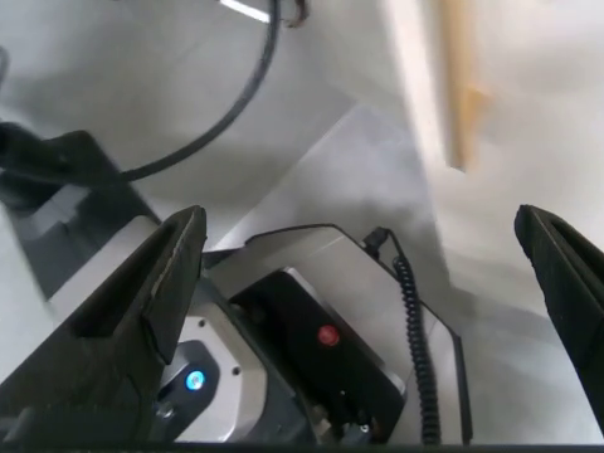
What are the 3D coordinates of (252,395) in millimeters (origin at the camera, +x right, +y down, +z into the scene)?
(-44, 153, 376)

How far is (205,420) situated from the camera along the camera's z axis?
0.378 meters

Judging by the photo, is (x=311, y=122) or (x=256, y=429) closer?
(x=256, y=429)

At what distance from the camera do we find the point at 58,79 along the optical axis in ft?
1.929

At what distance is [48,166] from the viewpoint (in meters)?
0.433

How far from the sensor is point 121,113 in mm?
667

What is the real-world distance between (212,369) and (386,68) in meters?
0.461

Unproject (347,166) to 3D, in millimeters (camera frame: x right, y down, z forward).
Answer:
(106, -135, 917)

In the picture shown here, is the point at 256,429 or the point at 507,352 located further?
the point at 507,352

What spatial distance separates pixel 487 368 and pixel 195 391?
1.666 ft

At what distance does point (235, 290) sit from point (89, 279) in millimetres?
230

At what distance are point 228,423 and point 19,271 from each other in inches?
21.09

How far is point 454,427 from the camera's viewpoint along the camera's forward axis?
48.7cm

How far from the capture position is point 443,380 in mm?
507

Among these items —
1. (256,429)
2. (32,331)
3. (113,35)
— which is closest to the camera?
(256,429)

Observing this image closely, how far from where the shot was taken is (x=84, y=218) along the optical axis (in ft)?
1.432

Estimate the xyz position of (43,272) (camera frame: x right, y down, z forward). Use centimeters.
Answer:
(-26.1, 4.7, 43.7)

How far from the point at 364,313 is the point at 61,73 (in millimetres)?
531

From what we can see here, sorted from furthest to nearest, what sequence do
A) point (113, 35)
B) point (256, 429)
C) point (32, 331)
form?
point (32, 331) → point (113, 35) → point (256, 429)

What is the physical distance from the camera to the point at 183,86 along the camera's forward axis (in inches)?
27.12

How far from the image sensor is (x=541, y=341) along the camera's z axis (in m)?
0.649

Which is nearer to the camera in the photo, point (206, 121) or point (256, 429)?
point (256, 429)

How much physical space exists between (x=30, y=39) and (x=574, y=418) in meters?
0.929
